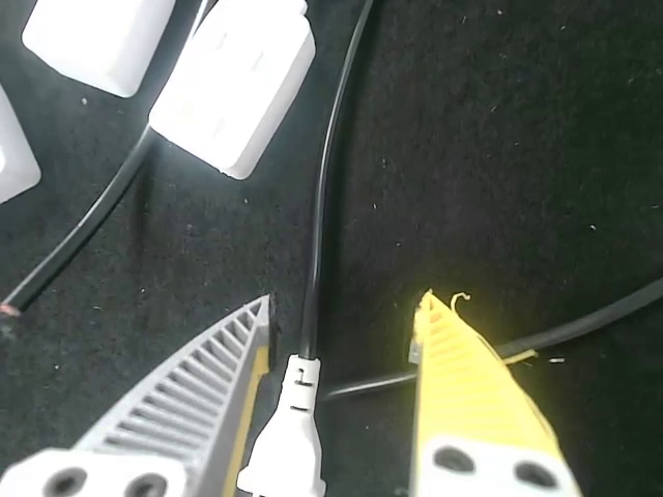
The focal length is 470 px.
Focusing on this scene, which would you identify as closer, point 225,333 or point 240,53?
point 225,333

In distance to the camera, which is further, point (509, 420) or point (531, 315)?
point (531, 315)

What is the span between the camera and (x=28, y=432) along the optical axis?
14.9 centimetres

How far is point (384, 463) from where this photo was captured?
0.462 feet

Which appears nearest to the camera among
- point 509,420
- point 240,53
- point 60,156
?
point 509,420

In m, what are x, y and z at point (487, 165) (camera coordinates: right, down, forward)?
(0.052, -0.024, 0.146)

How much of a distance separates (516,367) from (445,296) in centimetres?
2.9

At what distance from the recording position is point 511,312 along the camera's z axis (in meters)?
0.142

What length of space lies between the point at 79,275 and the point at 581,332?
0.511 feet

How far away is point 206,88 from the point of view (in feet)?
0.435

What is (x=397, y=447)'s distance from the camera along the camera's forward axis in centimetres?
14.1

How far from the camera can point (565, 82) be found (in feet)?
0.476

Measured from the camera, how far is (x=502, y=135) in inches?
5.74

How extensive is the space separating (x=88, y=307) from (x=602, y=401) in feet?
0.520

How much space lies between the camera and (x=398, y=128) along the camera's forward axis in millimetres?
148

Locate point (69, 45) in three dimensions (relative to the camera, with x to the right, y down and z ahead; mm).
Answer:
(-72, -57, 136)

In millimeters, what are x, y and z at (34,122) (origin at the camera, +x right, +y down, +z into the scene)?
(-95, -39, 157)

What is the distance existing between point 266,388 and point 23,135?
0.113m

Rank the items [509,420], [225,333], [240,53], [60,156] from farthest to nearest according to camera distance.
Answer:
1. [60,156]
2. [240,53]
3. [225,333]
4. [509,420]

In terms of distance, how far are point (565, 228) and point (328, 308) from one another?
0.075 m

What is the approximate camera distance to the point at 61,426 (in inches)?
5.84

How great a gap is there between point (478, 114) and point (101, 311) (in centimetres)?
13.4

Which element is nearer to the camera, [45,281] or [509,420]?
[509,420]
